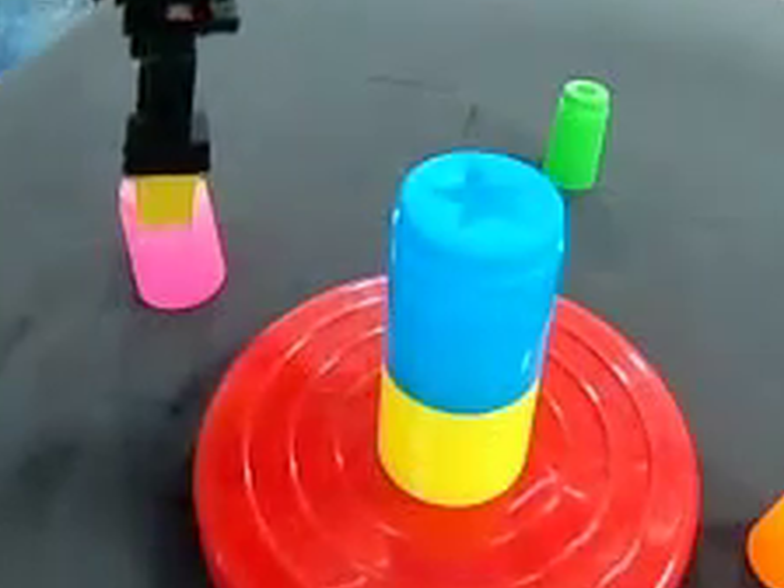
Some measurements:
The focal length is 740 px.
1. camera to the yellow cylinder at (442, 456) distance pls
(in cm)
Somewhere near 20.8 centimetres.
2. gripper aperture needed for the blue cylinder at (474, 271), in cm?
Looks like 3.9 centimetres.
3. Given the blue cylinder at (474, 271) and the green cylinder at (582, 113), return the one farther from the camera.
It's the green cylinder.
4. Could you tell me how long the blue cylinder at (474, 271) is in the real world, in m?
0.065 metres.
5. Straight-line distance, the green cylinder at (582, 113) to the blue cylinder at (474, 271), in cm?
Around 21.8 centimetres, point to point.
